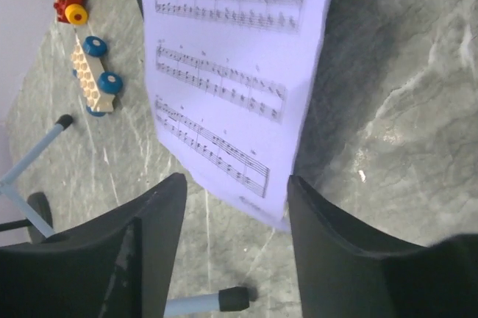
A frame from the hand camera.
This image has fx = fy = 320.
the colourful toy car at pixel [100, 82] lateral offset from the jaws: Left 176 millimeters.
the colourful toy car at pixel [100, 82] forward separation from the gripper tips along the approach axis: 224 millimeters.
